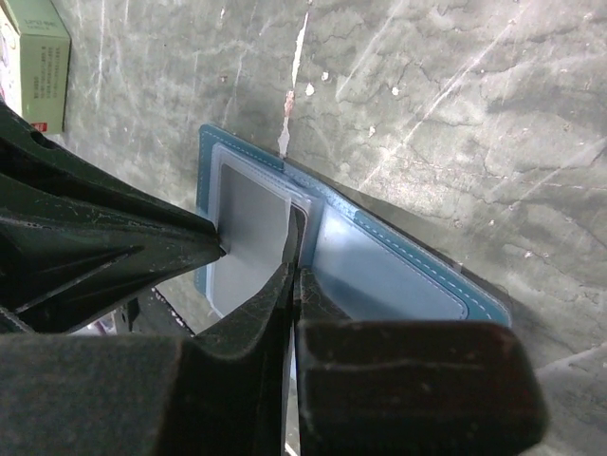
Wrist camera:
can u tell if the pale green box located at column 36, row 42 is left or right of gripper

Going by the photo, left.

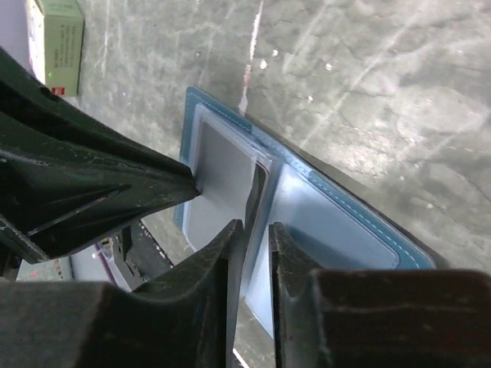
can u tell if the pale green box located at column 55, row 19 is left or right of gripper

Going by the photo, left.

